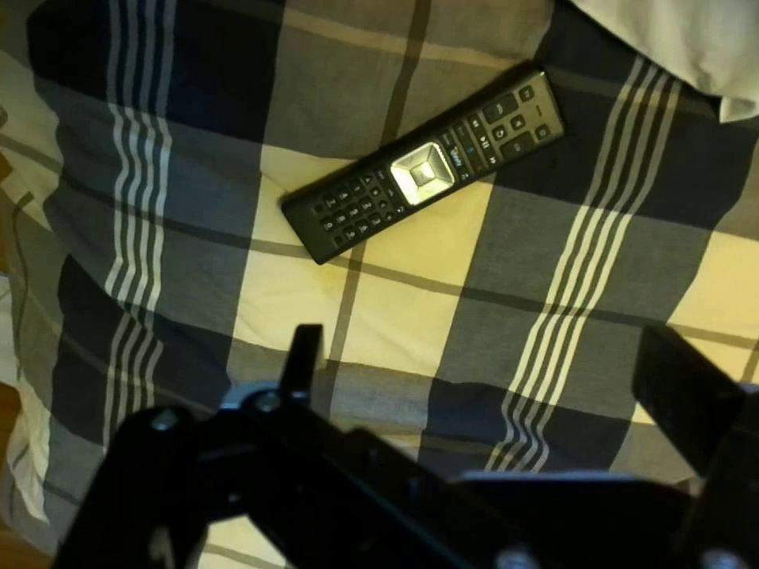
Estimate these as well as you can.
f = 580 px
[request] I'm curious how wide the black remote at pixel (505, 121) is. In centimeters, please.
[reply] 4.7 cm.
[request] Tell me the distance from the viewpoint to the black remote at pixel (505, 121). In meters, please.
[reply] 0.365 m.
